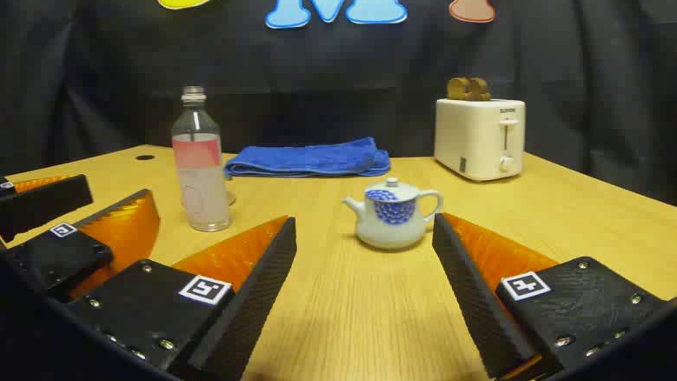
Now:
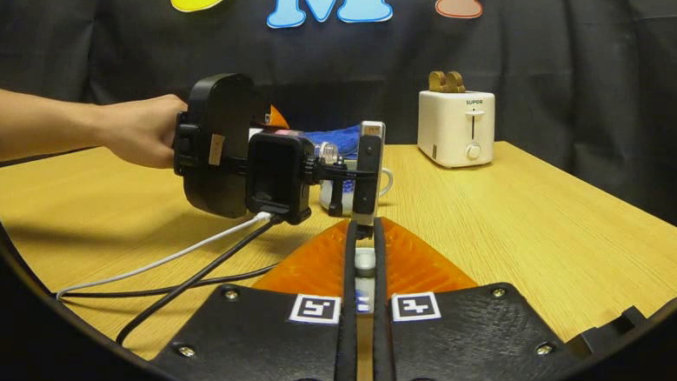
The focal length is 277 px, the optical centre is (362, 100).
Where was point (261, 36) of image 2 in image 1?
[258, 37]
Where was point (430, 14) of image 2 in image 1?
[443, 17]
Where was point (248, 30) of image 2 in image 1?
[244, 30]
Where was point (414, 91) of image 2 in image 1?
[430, 100]
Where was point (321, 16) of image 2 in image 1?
[327, 15]
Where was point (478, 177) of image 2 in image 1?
[511, 189]
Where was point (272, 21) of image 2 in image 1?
[272, 20]
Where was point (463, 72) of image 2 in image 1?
[486, 79]
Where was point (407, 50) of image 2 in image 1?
[419, 54]
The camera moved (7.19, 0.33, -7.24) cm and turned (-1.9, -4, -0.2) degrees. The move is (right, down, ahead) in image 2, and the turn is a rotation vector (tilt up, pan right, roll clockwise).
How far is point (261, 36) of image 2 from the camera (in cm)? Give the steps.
Same point in image 1: (258, 37)
Lens distortion: too large to triangulate
Estimated depth ≈ 73.8 cm
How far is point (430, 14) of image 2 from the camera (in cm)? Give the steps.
Same point in image 1: (443, 17)
Lens distortion: too large to triangulate
Estimated depth ≈ 72.2 cm
